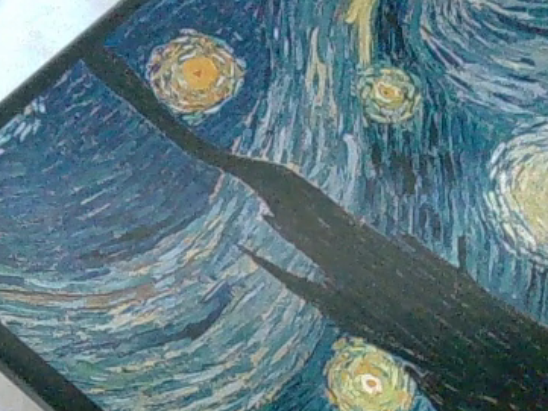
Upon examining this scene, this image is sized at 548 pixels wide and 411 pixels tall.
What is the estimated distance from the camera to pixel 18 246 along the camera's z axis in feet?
0.307

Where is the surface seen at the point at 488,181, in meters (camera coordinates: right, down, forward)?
(0.039, -0.004, 0.110)

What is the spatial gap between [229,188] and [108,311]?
28 mm

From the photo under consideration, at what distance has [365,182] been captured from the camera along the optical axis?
0.106 meters

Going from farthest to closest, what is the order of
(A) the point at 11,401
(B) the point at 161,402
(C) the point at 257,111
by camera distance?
(A) the point at 11,401 > (C) the point at 257,111 > (B) the point at 161,402

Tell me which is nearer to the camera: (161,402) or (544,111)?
(161,402)

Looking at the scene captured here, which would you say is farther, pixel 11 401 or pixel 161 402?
pixel 11 401

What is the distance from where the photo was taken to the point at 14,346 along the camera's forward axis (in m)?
0.087

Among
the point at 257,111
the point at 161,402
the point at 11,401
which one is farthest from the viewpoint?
the point at 11,401

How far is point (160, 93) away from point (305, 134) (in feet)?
0.087

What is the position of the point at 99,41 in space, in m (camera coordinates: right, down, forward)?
(-0.031, -0.029, 0.109)

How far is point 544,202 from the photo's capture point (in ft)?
0.359

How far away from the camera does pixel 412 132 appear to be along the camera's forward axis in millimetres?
111

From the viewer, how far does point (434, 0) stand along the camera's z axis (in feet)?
0.404

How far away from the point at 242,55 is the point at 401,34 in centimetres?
3.2

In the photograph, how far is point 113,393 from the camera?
0.087 meters

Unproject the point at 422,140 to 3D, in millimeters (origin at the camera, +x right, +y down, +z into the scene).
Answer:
(27, -12, 111)

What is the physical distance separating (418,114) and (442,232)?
0.023 metres

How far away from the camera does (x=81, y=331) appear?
0.295ft

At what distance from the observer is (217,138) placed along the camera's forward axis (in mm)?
104

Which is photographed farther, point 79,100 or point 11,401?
point 11,401

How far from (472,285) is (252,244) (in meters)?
0.038

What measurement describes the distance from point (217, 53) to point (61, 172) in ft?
0.116
